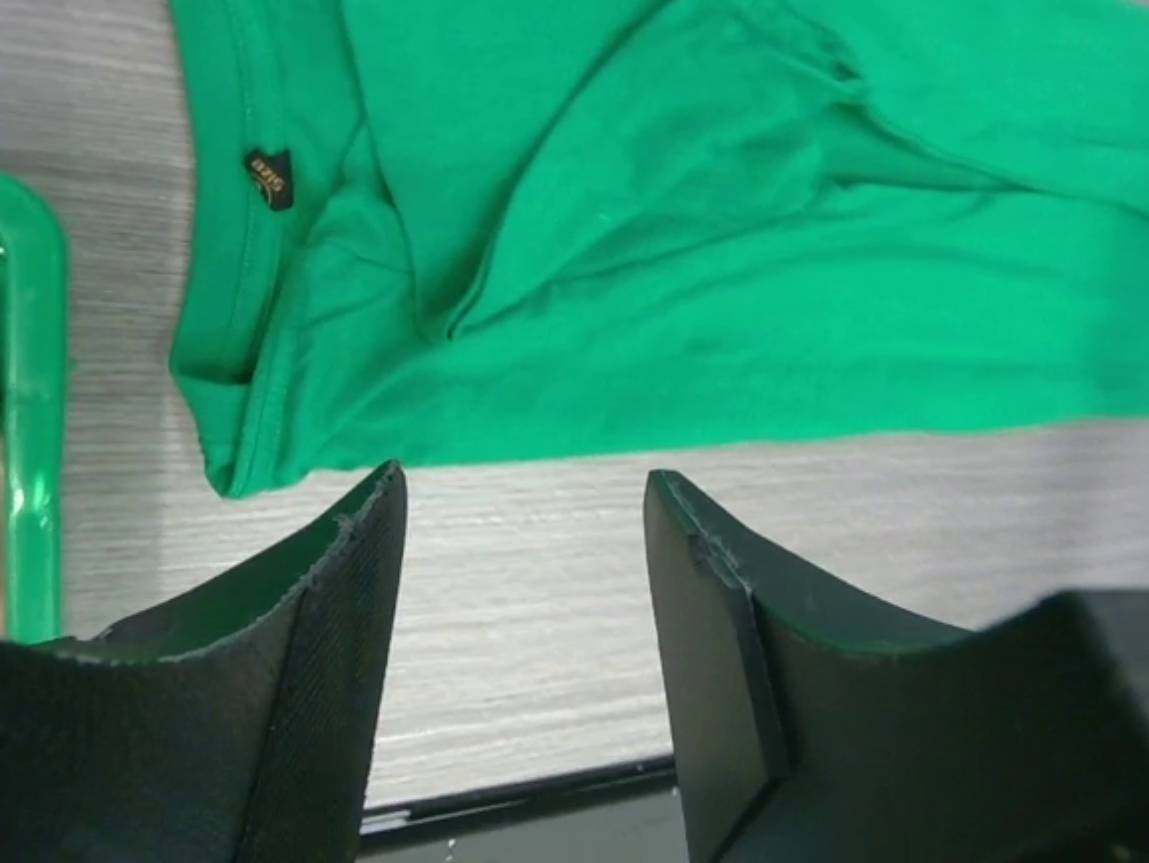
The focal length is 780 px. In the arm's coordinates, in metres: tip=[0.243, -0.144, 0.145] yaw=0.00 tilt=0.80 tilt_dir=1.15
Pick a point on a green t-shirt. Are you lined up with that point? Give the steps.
Green t-shirt: pixel (619, 177)
Going straight down, the gripper lands at: (388, 388)
Gap right in the image: about 0.086 m
Gap up in the image: about 0.072 m
Image right, in the arm's axes = (cos(yaw), sin(yaw)) = (cos(0.00), sin(0.00)) = (1.000, 0.000)
Image up, in the arm's axes = (-sin(yaw), cos(yaw)) = (0.000, 1.000)
Move = gap right * image right + gap up * image up = 0.086 * (1.000, 0.000) + 0.072 * (0.000, 1.000) = (0.086, 0.072) m
New position = tip + move = (0.243, -0.144) + (0.086, 0.072) = (0.329, -0.072) m
Distance to move = sqrt(0.086^2 + 0.072^2) = 0.112 m
Lined up (within 0.02 m)? 0.112 >= 0.02, so no
